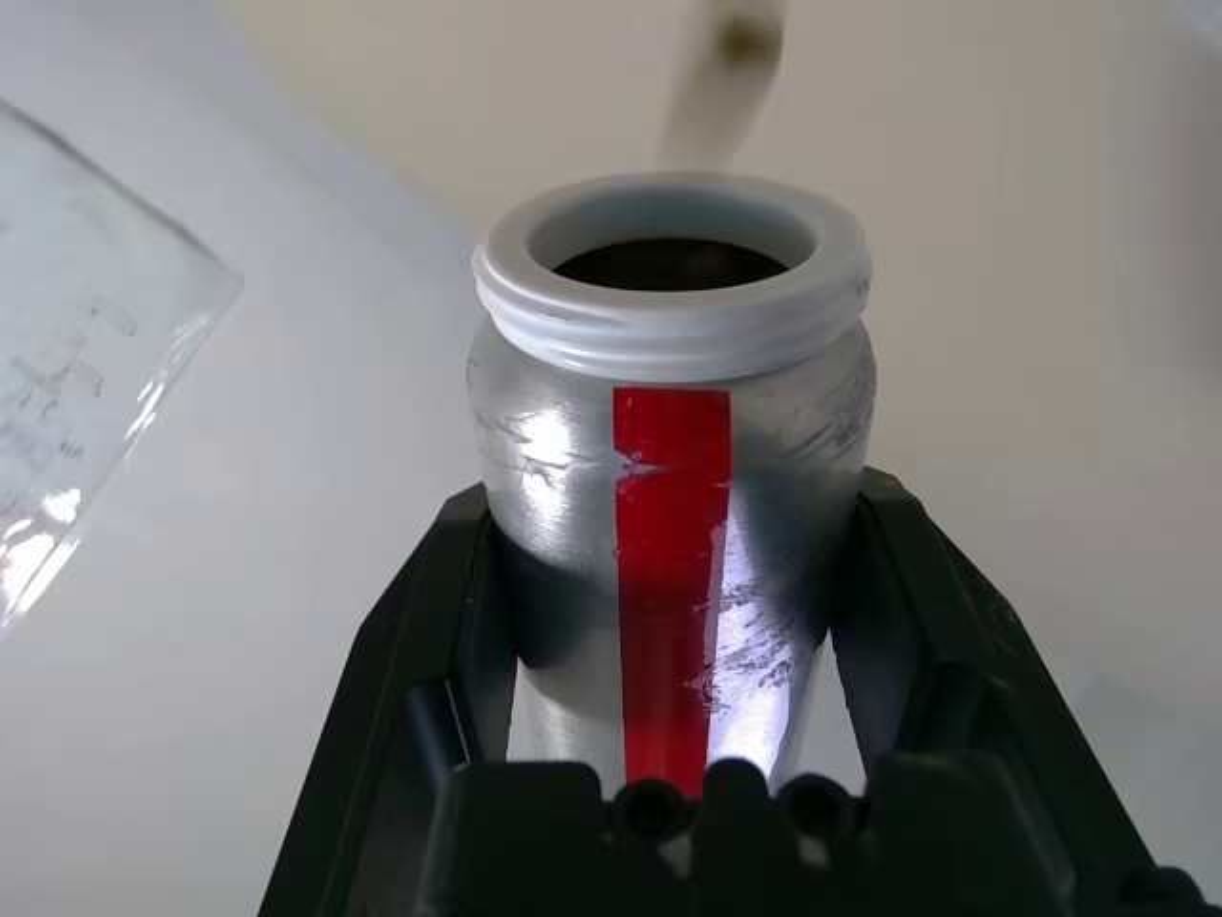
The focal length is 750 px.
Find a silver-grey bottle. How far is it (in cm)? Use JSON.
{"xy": [673, 478], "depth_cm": 7.9}
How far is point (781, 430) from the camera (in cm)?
7.9
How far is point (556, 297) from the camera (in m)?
0.076
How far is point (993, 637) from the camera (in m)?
0.080
